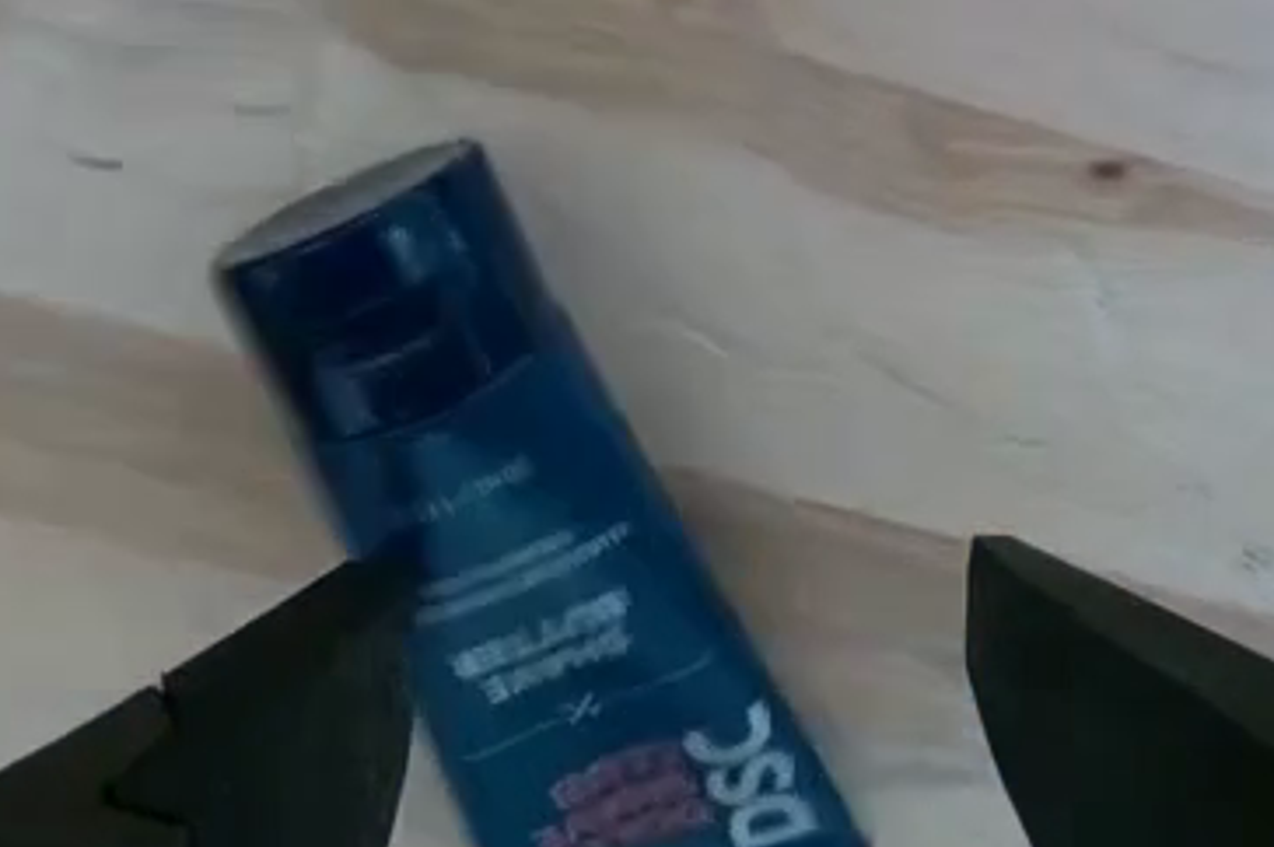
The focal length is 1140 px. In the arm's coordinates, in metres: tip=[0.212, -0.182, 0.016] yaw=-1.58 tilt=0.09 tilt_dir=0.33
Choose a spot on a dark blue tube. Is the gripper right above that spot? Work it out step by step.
Dark blue tube: at (540, 628)
Spot straight below the gripper: (679, 536)
Error right in the image ≈ -0.015 m
Error up in the image ≈ -0.010 m
Image right, in the arm's axes = (cos(yaw), sin(yaw)) = (cos(-1.58), sin(-1.58)) = (-0.009, -1.000)
Image up, in the arm's axes = (-sin(yaw), cos(yaw)) = (1.000, -0.009)
Move = error right × image right + error up × image up = -0.015 × (-0.009, -1.000) + (-0.010) × (1.000, -0.009) = (-0.010, 0.015) m
Target = tip + move = (0.212, -0.182) + (-0.010, 0.015) = (0.202, -0.167) m
Length of the move = √((-0.010)² + 0.015²) = 0.018 m
Lined up (within 0.02 m)? 0.018 < 0.02, so yes
